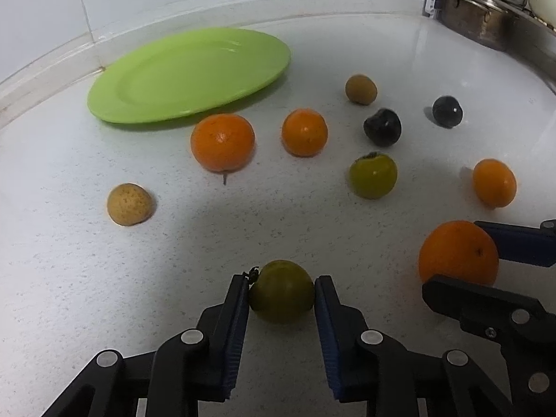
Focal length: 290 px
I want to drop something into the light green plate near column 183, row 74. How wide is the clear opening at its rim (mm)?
~190 millimeters

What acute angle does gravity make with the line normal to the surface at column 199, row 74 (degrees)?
~0°

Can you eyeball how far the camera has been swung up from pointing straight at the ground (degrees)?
~37°

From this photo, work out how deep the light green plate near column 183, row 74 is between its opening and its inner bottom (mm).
~15 millimeters

